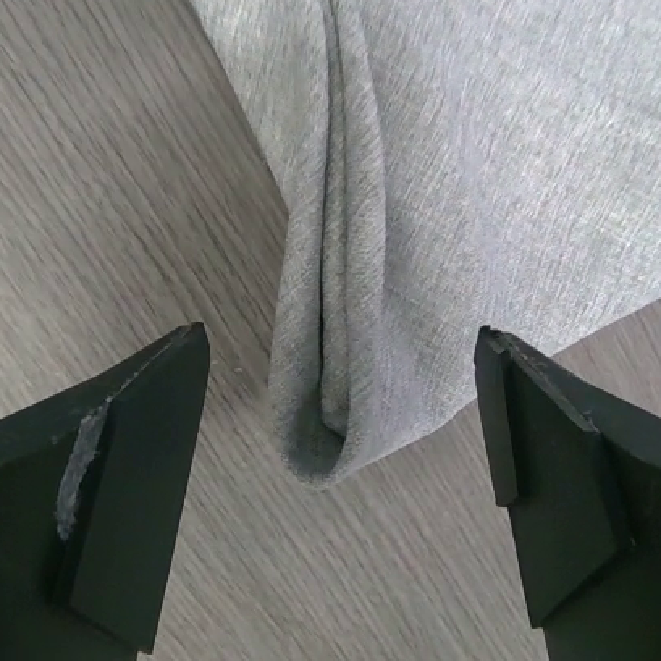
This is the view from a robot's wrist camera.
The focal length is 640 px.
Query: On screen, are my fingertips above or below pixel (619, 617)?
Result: The fingertips appear above pixel (619, 617) in the shot.
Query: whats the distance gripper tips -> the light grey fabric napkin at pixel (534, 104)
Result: I'd put it at 12.3 cm.
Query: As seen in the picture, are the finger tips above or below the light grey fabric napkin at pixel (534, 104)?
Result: The finger tips appear below the light grey fabric napkin at pixel (534, 104) in the picture.
